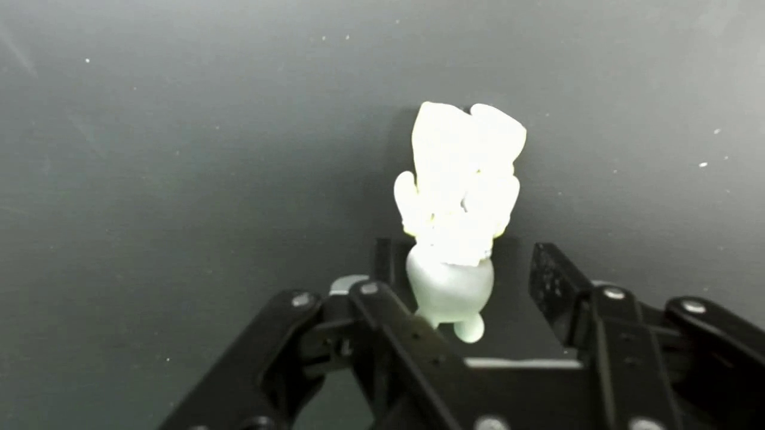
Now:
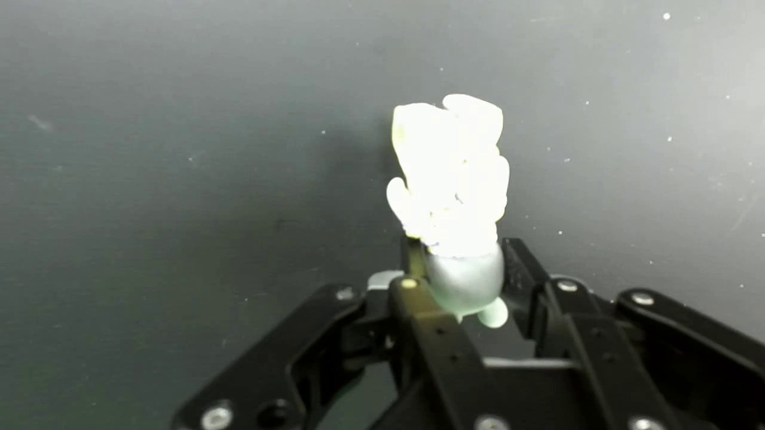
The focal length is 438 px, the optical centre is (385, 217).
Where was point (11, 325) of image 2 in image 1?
out of view
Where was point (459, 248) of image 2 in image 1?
moved
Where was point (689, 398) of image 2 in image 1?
on the gripper
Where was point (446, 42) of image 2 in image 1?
[719, 260]
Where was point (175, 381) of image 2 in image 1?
out of view
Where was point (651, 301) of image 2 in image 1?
on the gripper
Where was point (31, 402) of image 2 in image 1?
out of view
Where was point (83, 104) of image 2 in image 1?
hidden
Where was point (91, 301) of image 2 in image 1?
out of view
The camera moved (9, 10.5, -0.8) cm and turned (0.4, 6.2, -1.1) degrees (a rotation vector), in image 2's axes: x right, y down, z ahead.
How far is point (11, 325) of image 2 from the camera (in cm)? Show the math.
In image 1: out of view, so can't triangulate
Depth ≈ 23.5 cm
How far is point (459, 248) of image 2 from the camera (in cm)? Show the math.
In image 1: it moved, so can't triangulate
Depth ≈ 15.6 cm
